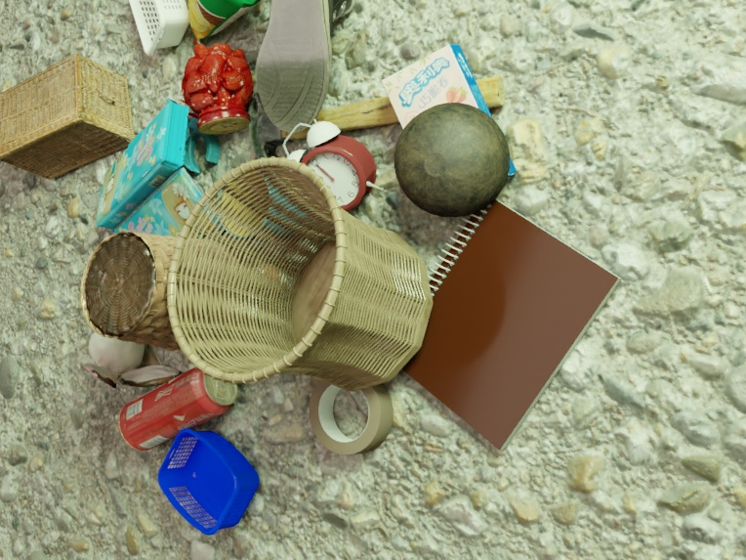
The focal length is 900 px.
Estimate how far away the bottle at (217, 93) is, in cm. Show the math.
Edges: (217, 43), (217, 134)
Physical size ~ 12.0 cm
Size in the image = 134 - 43 = 91 px
Depth = focal length * physical size / size in the image = 900 * 12.0 / 91 = 118.7 cm
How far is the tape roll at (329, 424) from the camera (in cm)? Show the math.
Edges: (309, 417), (393, 417)
Physical size ~ 9.5 cm
Size in the image = 393 - 309 = 84 px
Depth = focal length * physical size / size in the image = 900 * 9.5 / 84 = 101.8 cm
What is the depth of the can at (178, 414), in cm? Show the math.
Edges: (123, 439), (237, 385)
Physical size ~ 15.9 cm
Size in the image = sqrt((237 - 123)**2 + (439 - 385)**2) = 126 px
Depth = focal length * physical size / size in the image = 900 * 15.9 / 126 = 113.6 cm
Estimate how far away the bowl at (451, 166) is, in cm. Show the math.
Edges: (394, 159), (510, 159)
Physical size ~ 12.0 cm
Size in the image = 510 - 394 = 116 px
Depth = focal length * physical size / size in the image = 900 * 12.0 / 116 = 93.1 cm
